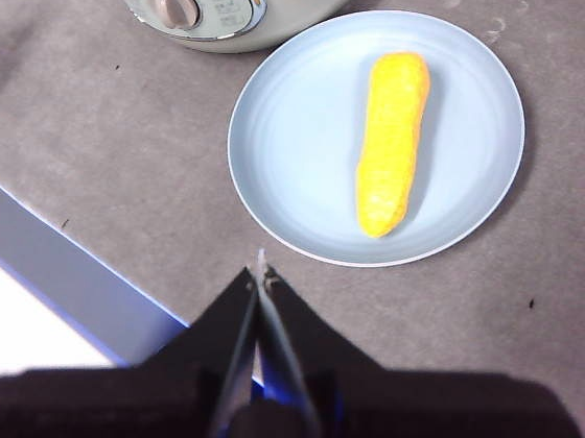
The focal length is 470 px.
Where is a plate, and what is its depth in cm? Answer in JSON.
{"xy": [283, 145], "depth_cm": 35.9}
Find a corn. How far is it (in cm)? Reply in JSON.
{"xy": [391, 143], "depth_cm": 30.4}
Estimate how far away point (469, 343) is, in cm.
28.0
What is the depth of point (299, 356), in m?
0.083
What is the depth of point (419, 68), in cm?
31.6
